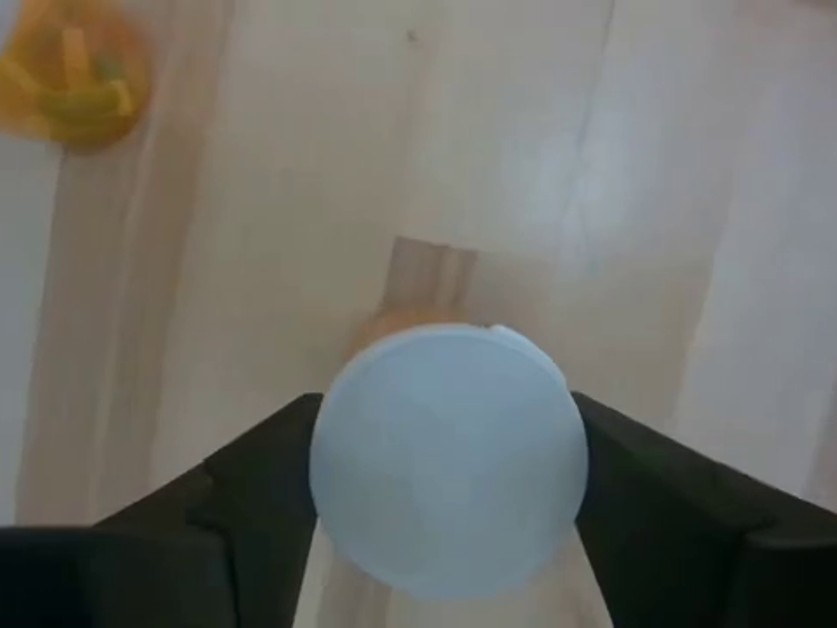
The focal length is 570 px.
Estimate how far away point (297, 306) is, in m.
0.151
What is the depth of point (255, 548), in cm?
6.6
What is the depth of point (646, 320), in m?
0.154
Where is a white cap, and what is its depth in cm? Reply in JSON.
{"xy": [449, 473], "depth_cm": 8.8}
